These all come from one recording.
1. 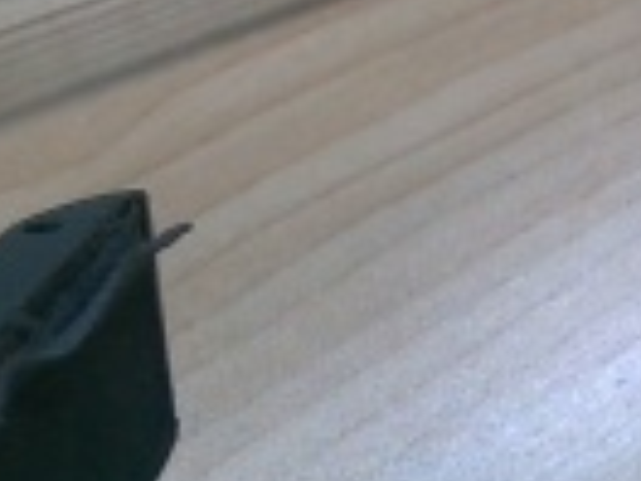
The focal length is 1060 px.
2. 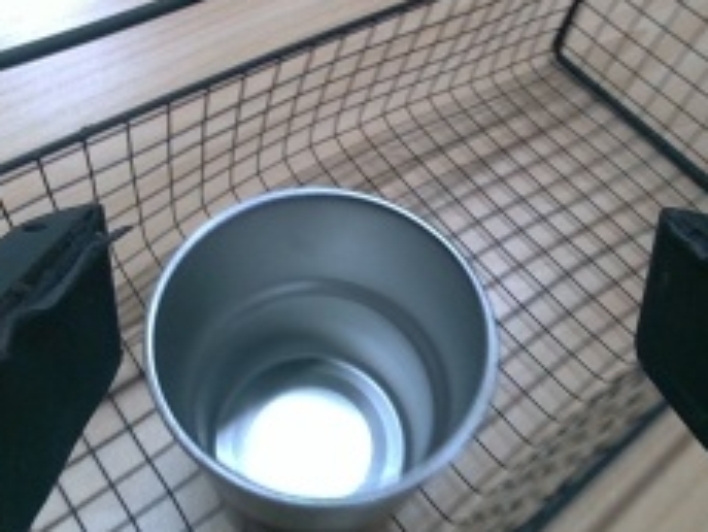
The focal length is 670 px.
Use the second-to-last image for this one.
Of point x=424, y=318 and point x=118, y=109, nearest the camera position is point x=424, y=318.
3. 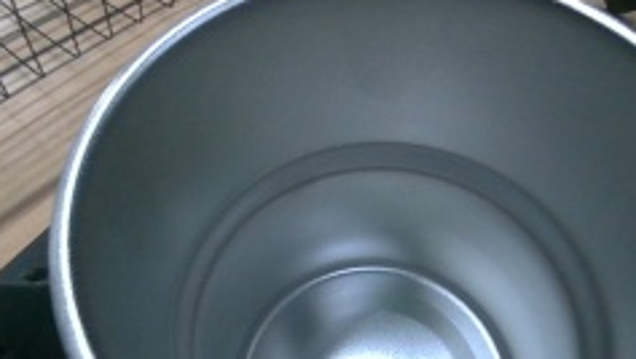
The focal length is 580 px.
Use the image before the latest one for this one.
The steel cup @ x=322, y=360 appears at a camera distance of 21.6 centimeters.
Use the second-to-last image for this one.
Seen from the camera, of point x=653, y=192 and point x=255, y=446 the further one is point x=653, y=192.
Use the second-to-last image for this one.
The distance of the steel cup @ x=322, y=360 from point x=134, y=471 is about 6.9 centimeters.
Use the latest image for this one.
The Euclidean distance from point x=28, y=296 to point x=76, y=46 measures 16.7 centimeters.
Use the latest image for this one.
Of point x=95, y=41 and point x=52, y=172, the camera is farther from point x=95, y=41.
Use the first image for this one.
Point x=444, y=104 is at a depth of 17.3 centimeters.
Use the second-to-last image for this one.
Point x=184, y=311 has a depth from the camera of 17.0 centimeters.
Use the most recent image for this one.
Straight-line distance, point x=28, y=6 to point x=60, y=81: 4.3 centimeters.
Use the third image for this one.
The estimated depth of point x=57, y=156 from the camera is 18.7 centimeters.
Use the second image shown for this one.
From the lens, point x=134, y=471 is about 21.1 centimeters away.
